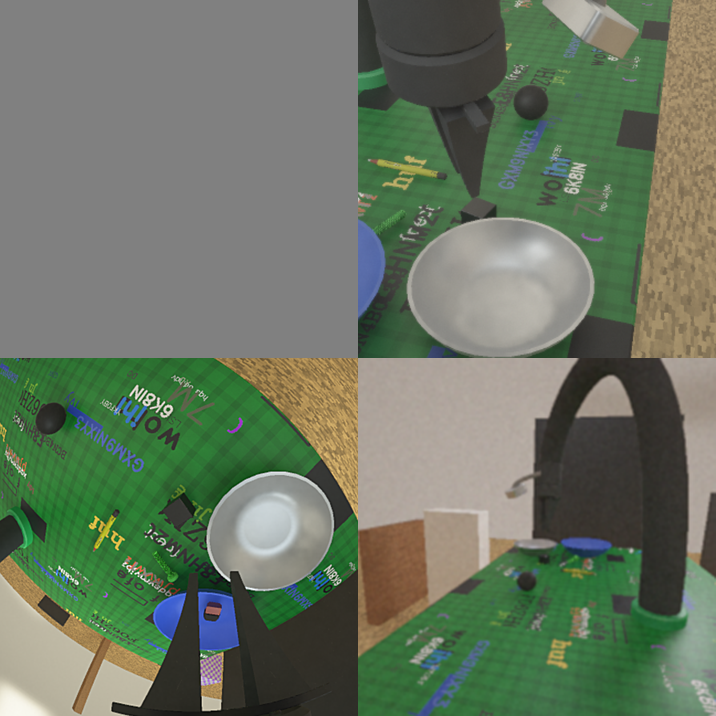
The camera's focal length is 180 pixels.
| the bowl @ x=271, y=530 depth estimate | 18.8 cm. |
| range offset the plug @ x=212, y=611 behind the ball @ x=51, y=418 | 11.1 cm. |
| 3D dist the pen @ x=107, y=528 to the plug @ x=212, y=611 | 19.3 cm. |
